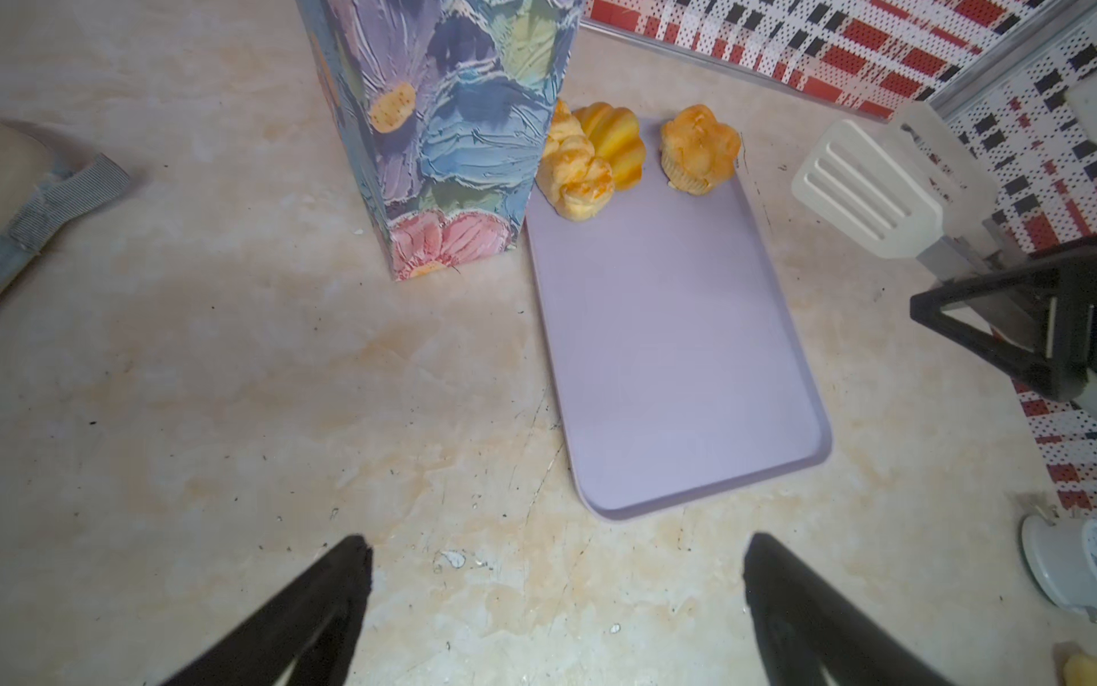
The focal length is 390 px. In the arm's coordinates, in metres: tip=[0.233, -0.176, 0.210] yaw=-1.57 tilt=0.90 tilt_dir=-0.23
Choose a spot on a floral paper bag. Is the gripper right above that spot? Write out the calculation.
Floral paper bag: pixel (440, 75)
Spot straight below the gripper: (475, 530)
Offset right in the image ≈ -0.045 m
Offset up in the image ≈ 0.184 m
Image right, in the arm's axes = (cos(yaw), sin(yaw)) = (cos(-1.57), sin(-1.57)) = (0.001, -1.000)
Image up, in the arm's axes = (-sin(yaw), cos(yaw)) = (1.000, 0.001)
Move = offset right × image right + offset up × image up = -0.045 × (0.001, -1.000) + 0.184 × (1.000, 0.001) = (0.184, 0.045) m
New position = tip + move = (0.233, -0.176) + (0.184, 0.045) = (0.417, -0.131) m
Distance to move = √(0.184² + 0.045²) = 0.189 m
Lined up (within 0.02 m)? 0.189 ≥ 0.02, so no
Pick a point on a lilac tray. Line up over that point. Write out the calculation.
Lilac tray: pixel (691, 406)
Spot straight below the gripper: (475, 530)
Offset right in the image ≈ 0.186 m
Offset up in the image ≈ 0.092 m
Image right, in the arm's axes = (cos(yaw), sin(yaw)) = (cos(-1.57), sin(-1.57)) = (0.001, -1.000)
Image up, in the arm's axes = (-sin(yaw), cos(yaw)) = (1.000, 0.001)
Move = offset right × image right + offset up × image up = 0.186 × (0.001, -1.000) + 0.092 × (1.000, 0.001) = (0.092, -0.186) m
New position = tip + move = (0.233, -0.176) + (0.092, -0.186) = (0.325, -0.362) m
Distance to move = √(0.092² + (-0.186)²) = 0.208 m
Lined up before the move (within 0.02 m)? 0.208 ≥ 0.02, so no
